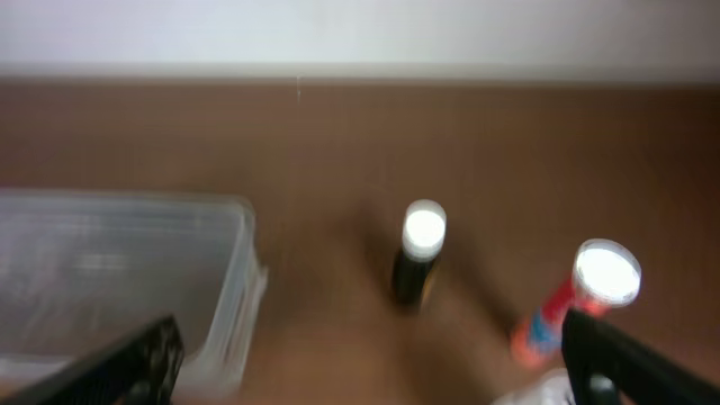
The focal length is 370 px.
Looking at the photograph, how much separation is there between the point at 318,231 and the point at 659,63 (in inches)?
24.15

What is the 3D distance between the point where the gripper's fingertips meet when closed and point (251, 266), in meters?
0.217

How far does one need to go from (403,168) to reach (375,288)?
165mm

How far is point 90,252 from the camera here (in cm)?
37.0

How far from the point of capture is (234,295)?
0.816 feet

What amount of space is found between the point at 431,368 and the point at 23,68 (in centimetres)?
79.3

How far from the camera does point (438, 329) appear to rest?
32.1 centimetres

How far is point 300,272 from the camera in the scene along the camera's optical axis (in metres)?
0.359

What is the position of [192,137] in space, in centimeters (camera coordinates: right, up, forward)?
(-22.1, 8.5, 49.0)

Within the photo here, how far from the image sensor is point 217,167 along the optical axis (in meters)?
0.454

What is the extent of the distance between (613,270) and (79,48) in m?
0.775

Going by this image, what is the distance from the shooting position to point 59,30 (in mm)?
574

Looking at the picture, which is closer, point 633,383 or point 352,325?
point 633,383

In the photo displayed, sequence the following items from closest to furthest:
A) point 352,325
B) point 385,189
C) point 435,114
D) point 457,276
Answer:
point 352,325 → point 457,276 → point 385,189 → point 435,114

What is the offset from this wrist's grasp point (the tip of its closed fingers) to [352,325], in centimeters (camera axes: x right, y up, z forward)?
(-0.3, -7.6, 22.9)

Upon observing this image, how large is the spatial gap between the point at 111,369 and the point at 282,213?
342 millimetres

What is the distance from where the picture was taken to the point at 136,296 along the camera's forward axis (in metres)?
0.343

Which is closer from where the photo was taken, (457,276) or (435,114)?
(457,276)

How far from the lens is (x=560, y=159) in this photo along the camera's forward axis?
1.499 feet

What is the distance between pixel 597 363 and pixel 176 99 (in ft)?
1.977

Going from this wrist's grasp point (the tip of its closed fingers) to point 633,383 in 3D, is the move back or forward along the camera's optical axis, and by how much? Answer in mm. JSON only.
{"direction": "back", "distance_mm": 27}

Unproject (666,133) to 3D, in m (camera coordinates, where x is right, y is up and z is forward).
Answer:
(0.418, 0.091, 0.487)

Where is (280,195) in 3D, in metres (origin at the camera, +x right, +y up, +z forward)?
(-0.088, 0.007, 0.423)

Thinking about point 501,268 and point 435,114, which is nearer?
point 501,268

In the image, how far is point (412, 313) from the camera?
1.087ft

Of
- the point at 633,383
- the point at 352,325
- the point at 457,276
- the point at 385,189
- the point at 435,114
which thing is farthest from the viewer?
the point at 435,114

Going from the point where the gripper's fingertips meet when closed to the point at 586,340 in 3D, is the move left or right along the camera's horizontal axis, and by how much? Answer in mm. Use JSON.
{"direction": "right", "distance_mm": 52}
